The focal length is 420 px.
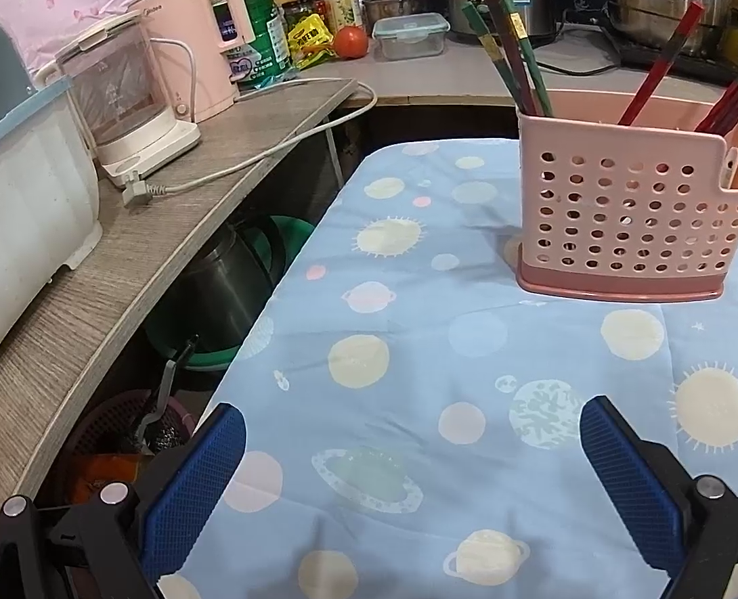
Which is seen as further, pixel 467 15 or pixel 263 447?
pixel 263 447

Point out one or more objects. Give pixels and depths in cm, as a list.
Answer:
- pink holder [632,211]: 22.9 cm
- chopsticks [512,49]: 18.2 cm

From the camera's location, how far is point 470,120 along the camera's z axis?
0.58 m

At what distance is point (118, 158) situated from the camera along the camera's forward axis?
47.8 centimetres

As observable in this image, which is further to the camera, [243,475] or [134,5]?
[134,5]

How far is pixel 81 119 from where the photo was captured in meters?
0.44

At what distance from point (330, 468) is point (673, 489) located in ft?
0.72

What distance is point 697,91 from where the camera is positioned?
1.563ft

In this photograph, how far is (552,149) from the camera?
0.735 feet

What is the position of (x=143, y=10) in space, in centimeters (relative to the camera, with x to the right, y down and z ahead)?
(-35.5, -42.3, 44.6)

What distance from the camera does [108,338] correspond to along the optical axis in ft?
0.90

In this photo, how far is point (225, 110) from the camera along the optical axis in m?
0.61

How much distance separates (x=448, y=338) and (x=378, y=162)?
0.982ft

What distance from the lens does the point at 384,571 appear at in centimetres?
19.5

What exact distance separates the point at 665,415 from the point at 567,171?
17.1 centimetres

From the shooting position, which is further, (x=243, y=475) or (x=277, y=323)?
(x=277, y=323)

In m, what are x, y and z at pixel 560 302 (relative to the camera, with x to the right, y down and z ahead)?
(0.146, 0.004, 0.297)

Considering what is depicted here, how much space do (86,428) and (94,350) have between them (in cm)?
38.5
